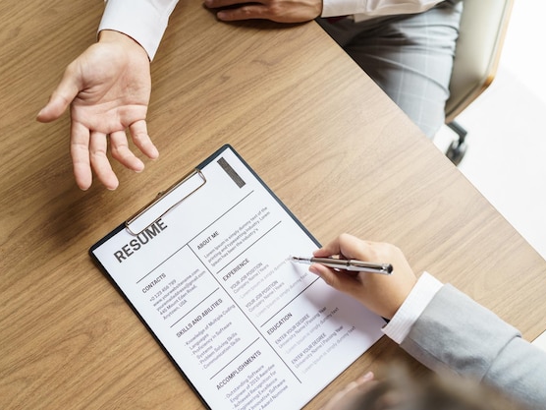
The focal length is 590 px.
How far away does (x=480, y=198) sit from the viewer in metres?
0.91

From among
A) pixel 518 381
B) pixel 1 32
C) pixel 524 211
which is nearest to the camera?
pixel 518 381

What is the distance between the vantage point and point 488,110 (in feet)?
6.04

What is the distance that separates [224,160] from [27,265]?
13.0 inches

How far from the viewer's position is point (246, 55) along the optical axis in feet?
3.21

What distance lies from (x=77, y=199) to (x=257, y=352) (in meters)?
0.36

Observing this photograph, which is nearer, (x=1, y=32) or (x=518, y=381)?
(x=518, y=381)

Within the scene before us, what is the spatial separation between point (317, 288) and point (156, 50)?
475 millimetres

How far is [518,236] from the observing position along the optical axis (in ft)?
2.93

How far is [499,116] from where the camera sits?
184 cm

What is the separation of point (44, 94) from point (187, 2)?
28 cm

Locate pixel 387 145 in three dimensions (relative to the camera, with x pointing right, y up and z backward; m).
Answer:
(0.18, 0.09, -0.93)

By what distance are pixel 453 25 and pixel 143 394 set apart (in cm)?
93

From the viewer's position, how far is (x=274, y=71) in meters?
0.97

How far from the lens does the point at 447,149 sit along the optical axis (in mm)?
1689

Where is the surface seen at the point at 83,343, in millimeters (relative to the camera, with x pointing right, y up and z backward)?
(-269, -197, -847)

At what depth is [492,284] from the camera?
87cm

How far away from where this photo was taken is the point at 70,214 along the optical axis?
902mm

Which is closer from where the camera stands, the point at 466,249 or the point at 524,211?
the point at 466,249

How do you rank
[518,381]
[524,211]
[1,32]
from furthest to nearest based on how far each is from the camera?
[524,211], [1,32], [518,381]

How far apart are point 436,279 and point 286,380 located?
0.86 feet

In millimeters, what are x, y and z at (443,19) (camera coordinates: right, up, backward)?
(353, 384, -1217)
